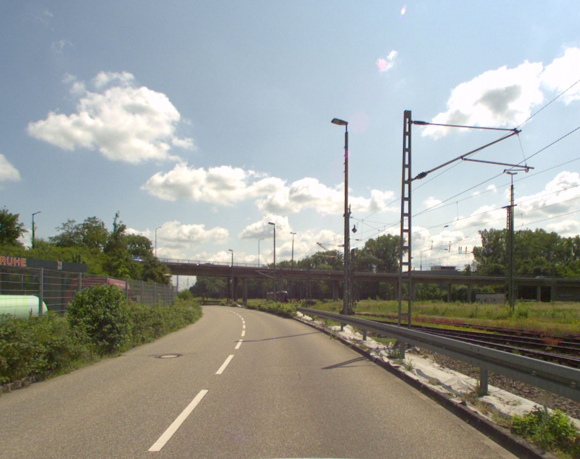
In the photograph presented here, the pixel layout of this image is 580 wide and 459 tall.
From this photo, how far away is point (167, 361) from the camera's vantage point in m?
10.2

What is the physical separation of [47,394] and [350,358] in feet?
21.4

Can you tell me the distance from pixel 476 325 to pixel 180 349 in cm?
1934

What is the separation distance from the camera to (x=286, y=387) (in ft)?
22.5

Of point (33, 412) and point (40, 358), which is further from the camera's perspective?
point (40, 358)

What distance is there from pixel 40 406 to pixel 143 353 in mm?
6029

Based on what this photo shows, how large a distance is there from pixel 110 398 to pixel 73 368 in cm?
326

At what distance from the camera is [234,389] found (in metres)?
6.83

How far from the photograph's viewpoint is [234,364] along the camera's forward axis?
374 inches

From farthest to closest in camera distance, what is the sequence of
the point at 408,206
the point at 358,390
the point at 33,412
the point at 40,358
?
the point at 408,206 → the point at 40,358 → the point at 358,390 → the point at 33,412

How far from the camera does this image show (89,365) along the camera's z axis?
9.77 m

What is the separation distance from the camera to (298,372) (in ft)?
27.6

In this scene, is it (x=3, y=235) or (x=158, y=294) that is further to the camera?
(x=3, y=235)

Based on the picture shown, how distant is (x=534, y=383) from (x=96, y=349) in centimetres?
1010

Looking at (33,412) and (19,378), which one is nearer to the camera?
(33,412)

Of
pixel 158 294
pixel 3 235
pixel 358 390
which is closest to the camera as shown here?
pixel 358 390

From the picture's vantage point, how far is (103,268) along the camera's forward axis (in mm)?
65778

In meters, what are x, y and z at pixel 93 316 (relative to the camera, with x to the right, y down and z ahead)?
(-5.25, 2.30, 11.21)

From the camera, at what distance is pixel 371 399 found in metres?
6.03

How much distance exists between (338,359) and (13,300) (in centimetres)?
961

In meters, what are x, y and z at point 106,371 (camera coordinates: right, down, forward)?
(-3.98, 3.01, 8.92)

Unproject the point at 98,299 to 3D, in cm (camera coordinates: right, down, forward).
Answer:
(-530, 191, 1167)

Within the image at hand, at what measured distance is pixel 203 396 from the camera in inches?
251
